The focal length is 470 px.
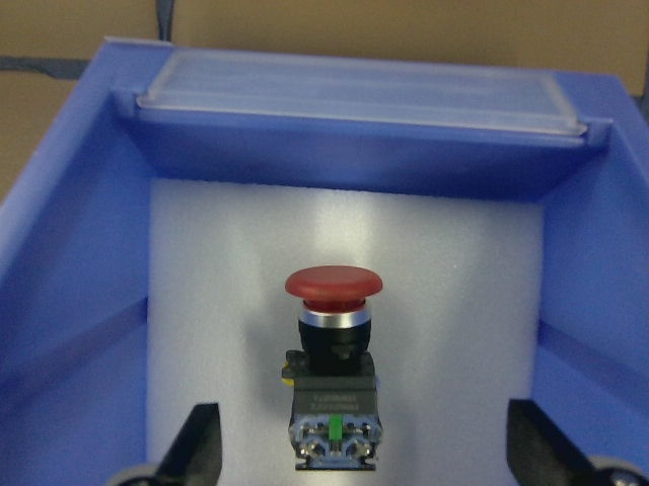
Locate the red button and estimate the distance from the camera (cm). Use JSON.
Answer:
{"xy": [333, 287], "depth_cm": 18.5}

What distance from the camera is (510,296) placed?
8.39 inches

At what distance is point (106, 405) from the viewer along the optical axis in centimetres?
17.6

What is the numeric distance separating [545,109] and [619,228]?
0.049 m

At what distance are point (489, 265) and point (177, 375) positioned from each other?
0.491 feet

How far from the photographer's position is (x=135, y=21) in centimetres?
22.7

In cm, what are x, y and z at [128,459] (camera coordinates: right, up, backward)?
(-8.4, -9.1, -19.8)

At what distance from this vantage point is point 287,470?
0.220 meters

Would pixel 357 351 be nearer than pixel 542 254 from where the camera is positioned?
Yes

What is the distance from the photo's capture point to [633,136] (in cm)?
16.1

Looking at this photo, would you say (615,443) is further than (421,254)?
No

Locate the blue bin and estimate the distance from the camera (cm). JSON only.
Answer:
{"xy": [72, 304], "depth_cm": 14.8}

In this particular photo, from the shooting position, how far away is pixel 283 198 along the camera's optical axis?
0.209 m

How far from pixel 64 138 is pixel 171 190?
6.2 centimetres

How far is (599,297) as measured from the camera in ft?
0.559

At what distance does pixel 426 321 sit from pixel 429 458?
6.5 centimetres

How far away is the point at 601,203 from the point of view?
17.0 cm

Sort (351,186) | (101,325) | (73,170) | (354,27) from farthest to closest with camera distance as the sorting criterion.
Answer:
1. (354,27)
2. (351,186)
3. (101,325)
4. (73,170)

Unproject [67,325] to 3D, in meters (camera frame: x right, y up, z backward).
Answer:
(-0.080, -0.026, -0.146)
